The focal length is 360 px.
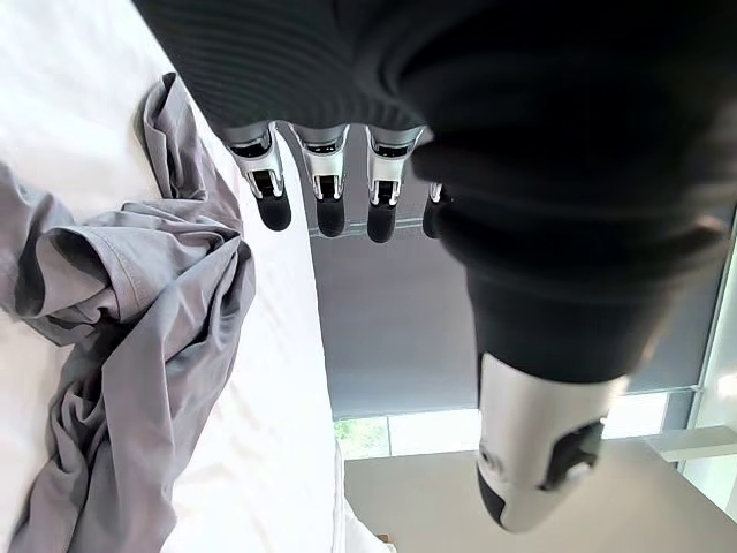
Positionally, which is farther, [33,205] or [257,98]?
[33,205]

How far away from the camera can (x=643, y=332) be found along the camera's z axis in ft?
0.220

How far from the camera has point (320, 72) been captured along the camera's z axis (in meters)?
0.070

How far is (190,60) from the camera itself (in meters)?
0.073

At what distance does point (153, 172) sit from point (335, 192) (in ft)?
0.750

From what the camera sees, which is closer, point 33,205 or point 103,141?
point 33,205

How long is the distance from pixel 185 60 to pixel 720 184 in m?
0.096

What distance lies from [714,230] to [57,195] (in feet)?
0.905

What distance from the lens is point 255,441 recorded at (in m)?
0.411

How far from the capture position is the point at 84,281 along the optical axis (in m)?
0.195

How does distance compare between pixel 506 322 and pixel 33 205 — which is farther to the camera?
pixel 33 205

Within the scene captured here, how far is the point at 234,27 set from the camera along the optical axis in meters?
0.064

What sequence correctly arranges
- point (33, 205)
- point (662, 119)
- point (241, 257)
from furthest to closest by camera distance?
point (241, 257), point (33, 205), point (662, 119)

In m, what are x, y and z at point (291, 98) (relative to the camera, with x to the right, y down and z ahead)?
(-0.019, -0.044, 0.080)

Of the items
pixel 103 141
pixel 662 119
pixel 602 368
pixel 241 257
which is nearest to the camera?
pixel 662 119

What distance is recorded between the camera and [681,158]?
0.050 metres

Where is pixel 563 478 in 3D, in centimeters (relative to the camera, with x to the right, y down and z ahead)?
(4.6, 4.4, 8.8)

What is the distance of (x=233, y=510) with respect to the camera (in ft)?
1.098

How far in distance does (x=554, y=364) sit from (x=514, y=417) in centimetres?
1.9

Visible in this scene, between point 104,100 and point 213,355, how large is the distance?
0.672ft

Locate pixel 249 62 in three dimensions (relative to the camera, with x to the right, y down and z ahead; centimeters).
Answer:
(-2.5, -4.6, 7.1)

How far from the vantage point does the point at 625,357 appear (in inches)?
2.71

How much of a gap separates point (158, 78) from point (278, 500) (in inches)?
18.85
